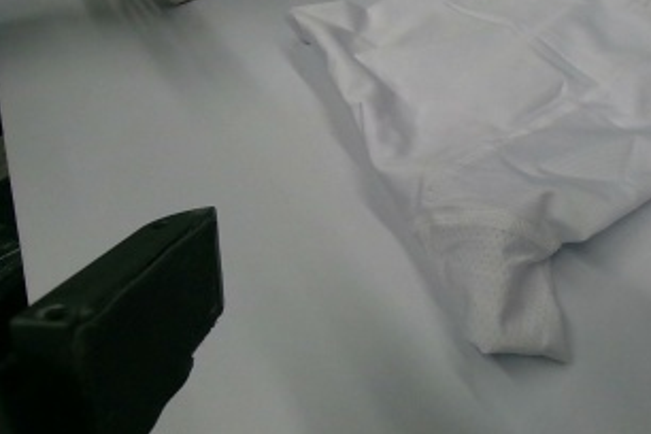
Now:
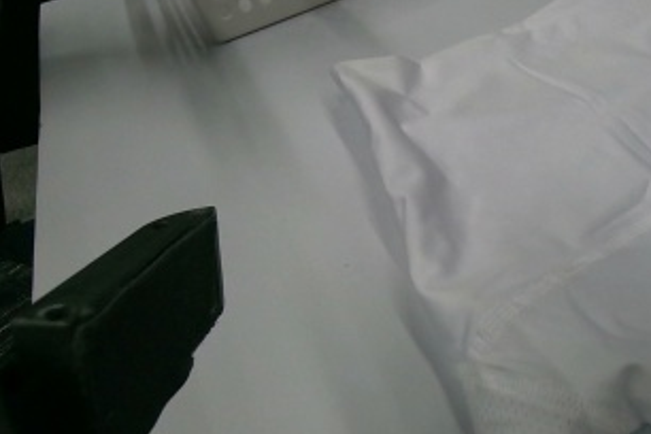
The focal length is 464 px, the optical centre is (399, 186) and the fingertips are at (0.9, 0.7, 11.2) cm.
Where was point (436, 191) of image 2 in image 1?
[388, 100]
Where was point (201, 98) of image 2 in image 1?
[161, 50]
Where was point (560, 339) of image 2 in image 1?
[494, 182]
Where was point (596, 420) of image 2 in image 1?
[524, 231]
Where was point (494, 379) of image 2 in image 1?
[444, 217]
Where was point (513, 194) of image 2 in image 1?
[453, 99]
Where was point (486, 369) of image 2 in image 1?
[436, 211]
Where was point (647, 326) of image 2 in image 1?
[562, 171]
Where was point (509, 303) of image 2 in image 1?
[453, 164]
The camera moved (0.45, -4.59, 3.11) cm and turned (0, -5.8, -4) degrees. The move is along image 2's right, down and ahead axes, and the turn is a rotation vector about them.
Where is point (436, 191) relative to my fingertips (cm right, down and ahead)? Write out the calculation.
In image 1: (388, 100)
Lens distortion: small
With the camera's turn undone = (388, 100) rotated by (0, 5.8, 4) degrees = (441, 101)
Shift in y = 101 - 191 = -90 px
Pixels from centre = 101 - 186 = -85 px
Depth = (focal length * move down - pixels from centre * move ahead) / shift = (464 * (-4.59) - (-85) * 3.11) / (-90) = (-2129.76 - (-264.35)) / (-90) = -1865.41 / (-90) = 20.7 cm
Right of the camera = (x - centre x) * depth / focal length = (436 - 399) * 20.7 / 464 = 1.7 cm
Down from the camera = (y - centre y) * depth / focal length = (191 - 186) * 20.7 / 464 = 0.2 cm
From the fingertips = (right, down, depth) - fingertips = (1.7, 0.2, 20.7) - (0.9, 0.7, 11.2) = (0.8, -0.5, 9.5) cm
Would the fingertips close on that exact spot? no
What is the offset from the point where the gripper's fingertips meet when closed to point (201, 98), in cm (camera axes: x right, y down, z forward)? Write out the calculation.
In image 1: (161, 50)
Lens distortion: small
With the camera's turn undone = (161, 50) rotated by (0, 5.8, 4) degrees = (227, 42)
Shift in y = 42 - 98 = -56 px
Pixels from centre = 42 - 186 = -144 px
Depth = (focal length * move down - pixels from centre * move ahead) / shift = (464 * (-4.59) - (-144) * 3.11) / (-56) = (-2129.76 - (-447.84)) / (-56) = -1681.92 / (-56) = 30.0 cm
Right of the camera = (x - centre x) * depth / focal length = (201 - 399) * 30.0 / 464 = -12.8 cm
Down from the camera = (y - centre y) * depth / focal length = (98 - 186) * 30.0 / 464 = -5.7 cm
From the fingertips = (right, down, depth) - fingertips = (-12.8, -5.7, 30.0) - (0.9, 0.7, 11.2) = (-13.7, -6.4, 18.8) cm
Would the fingertips close on that exact spot? no
